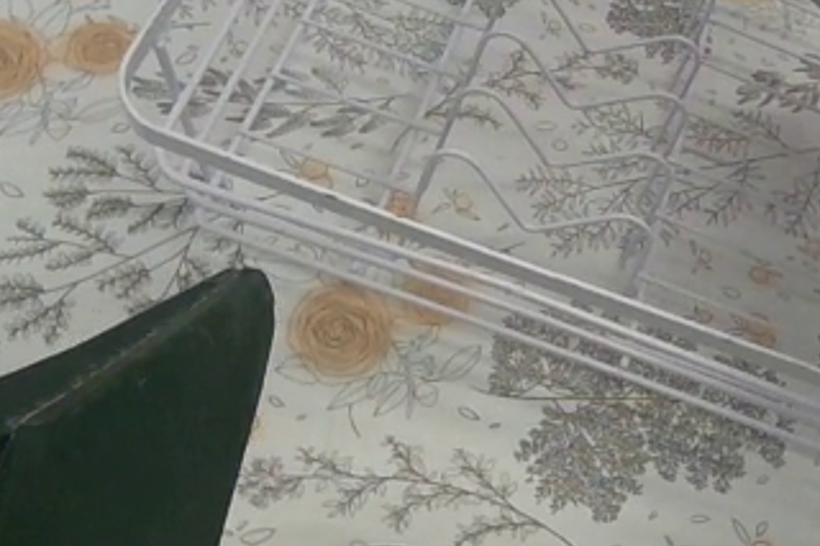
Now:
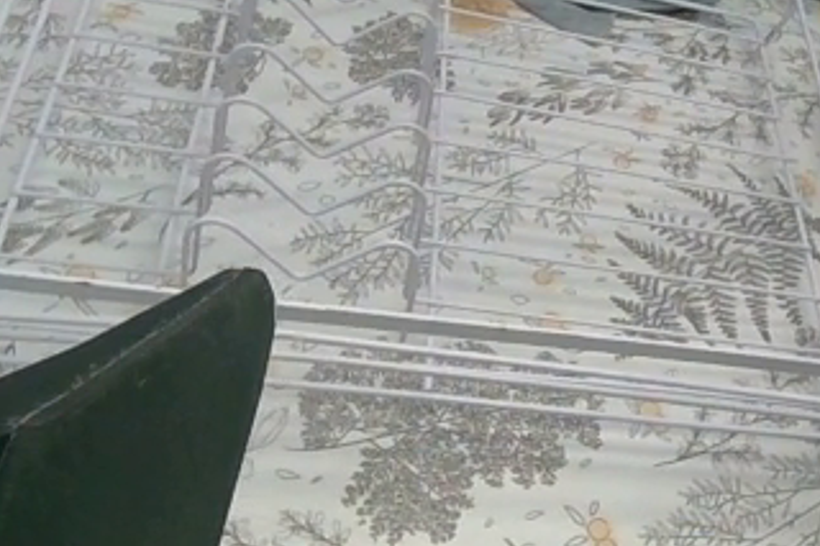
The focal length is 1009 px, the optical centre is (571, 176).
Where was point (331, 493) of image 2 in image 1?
[506, 443]
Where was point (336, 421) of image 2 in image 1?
[525, 372]
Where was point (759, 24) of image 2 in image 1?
out of view
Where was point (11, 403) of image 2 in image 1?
on the gripper
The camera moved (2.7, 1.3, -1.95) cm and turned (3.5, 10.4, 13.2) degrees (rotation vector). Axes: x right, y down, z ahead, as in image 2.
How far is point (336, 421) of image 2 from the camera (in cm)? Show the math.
Same point in image 1: (525, 372)
Lens distortion: small
Without the rotation = (525, 372) rotated by (-3.5, -10.4, -13.2) degrees = (393, 468)
Parallax in x = 393 − 336 = 57 px
Pixels from centre = 393 − 571 = -178 px
Depth = (focal length × move right − pixels from centre × move ahead) / parallax = (1009 × 2.7 − (-178) × (-1.95)) / 57 = (2724.3 − 347.1) / 57 = 2377.2 / 57 = 41.7 cm
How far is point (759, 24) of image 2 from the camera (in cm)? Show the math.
Same point in image 1: out of view, so can't triangulate
Depth ≈ 63.5 cm
